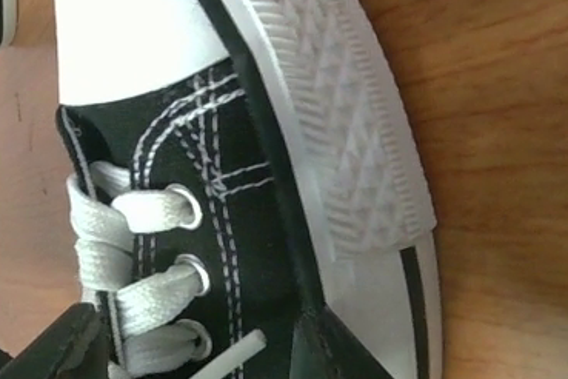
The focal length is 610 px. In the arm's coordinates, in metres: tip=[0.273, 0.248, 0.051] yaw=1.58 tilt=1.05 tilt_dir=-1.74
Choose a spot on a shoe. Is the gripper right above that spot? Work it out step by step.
Shoe: pixel (230, 176)
Going straight down, the gripper lands at: (278, 315)
Offset right in the picture ≈ -0.010 m
Offset up in the picture ≈ 0.022 m
Picture right, in the arm's axes = (cos(yaw), sin(yaw)) = (cos(1.58), sin(1.58)) = (-0.009, 1.000)
Picture up, in the arm's axes = (-sin(yaw), cos(yaw)) = (-1.000, -0.009)
Move = offset right × picture right + offset up × picture up = -0.010 × (-0.009, 1.000) + 0.022 × (-1.000, -0.009) = (-0.022, -0.010) m
New position = tip + move = (0.273, 0.248) + (-0.022, -0.010) = (0.251, 0.238) m
Length of the move = √((-0.022)² + (-0.010)²) = 0.024 m
Lined up (within 0.02 m)? 0.024 ≥ 0.02, so no
